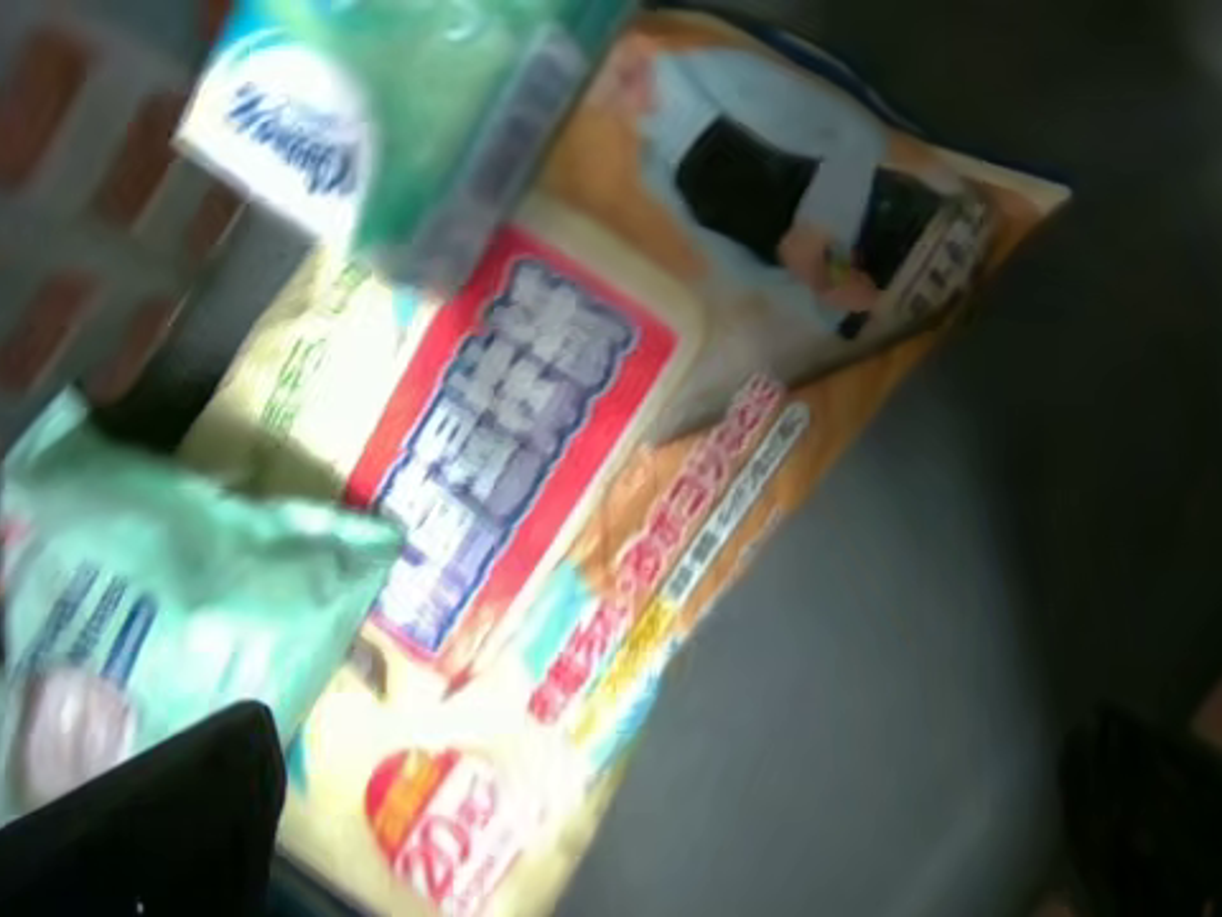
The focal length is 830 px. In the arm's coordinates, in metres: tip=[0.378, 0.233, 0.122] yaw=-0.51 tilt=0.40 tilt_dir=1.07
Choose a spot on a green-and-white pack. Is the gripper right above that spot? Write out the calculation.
Green-and-white pack: pixel (352, 103)
Where the gripper would land: (658, 616)
Error right in the picture ≈ -0.046 m
Error up in the picture ≈ 0.084 m
Picture right, in the arm's axes = (cos(yaw), sin(yaw)) = (cos(-0.51), sin(-0.51)) = (0.873, -0.488)
Picture up, in the arm's axes = (-sin(yaw), cos(yaw)) = (0.488, 0.873)
Move = error right * picture right + error up * picture up = -0.046 * (0.873, -0.488) + 0.084 * (0.488, 0.873) = (0.001, 0.096) m
New position = tip + move = (0.378, 0.233) + (0.001, 0.096) = (0.379, 0.329) m
Distance to move = sqrt(0.001^2 + 0.096^2) = 0.096 m
Lined up (within 0.02 m)? 0.096 >= 0.02, so no
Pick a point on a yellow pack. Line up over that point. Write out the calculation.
Yellow pack: pixel (683, 485)
Where the gripper would land: (658, 616)
Error right in the picture ≈ 0.004 m
Error up in the picture ≈ 0.025 m
Picture right, in the arm's axes = (cos(yaw), sin(yaw)) = (cos(-0.51), sin(-0.51)) = (0.873, -0.488)
Picture up, in the arm's axes = (-sin(yaw), cos(yaw)) = (0.488, 0.873)
Move = error right * picture right + error up * picture up = 0.004 * (0.873, -0.488) + 0.025 * (0.488, 0.873) = (0.016, 0.020) m
New position = tip + move = (0.378, 0.233) + (0.016, 0.020) = (0.394, 0.253) m
Distance to move = sqrt(0.016^2 + 0.020^2) = 0.026 m
Lined up already (within 0.02 m)? 0.026 >= 0.02, so no
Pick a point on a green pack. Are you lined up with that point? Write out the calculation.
Green pack: pixel (123, 587)
Where the gripper would land: (658, 616)
Error right in the picture ≈ -0.097 m
Error up in the picture ≈ 0.006 m
Picture right, in the arm's axes = (cos(yaw), sin(yaw)) = (cos(-0.51), sin(-0.51)) = (0.873, -0.488)
Picture up, in the arm's axes = (-sin(yaw), cos(yaw)) = (0.488, 0.873)
Move = error right * picture right + error up * picture up = -0.097 * (0.873, -0.488) + 0.006 * (0.488, 0.873) = (-0.082, 0.053) m
New position = tip + move = (0.378, 0.233) + (-0.082, 0.053) = (0.296, 0.286) m
Distance to move = sqrt((-0.082)^2 + 0.053^2) = 0.098 m
Lined up (within 0.02 m)? 0.098 >= 0.02, so no
